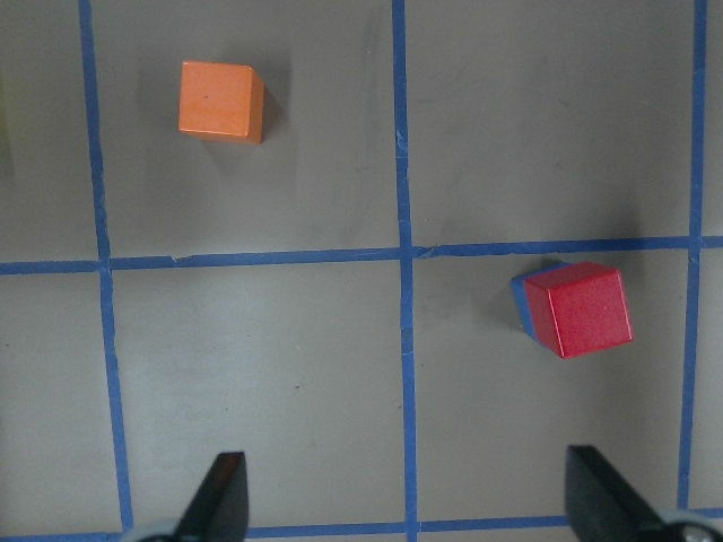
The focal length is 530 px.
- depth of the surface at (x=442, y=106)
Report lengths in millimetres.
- 415 millimetres
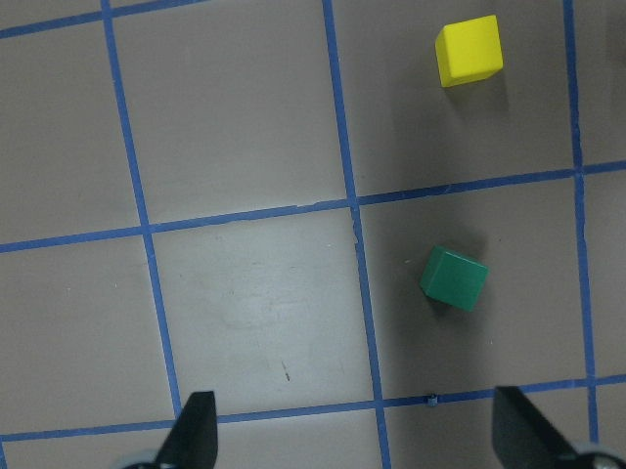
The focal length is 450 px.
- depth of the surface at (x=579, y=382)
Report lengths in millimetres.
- 511 millimetres
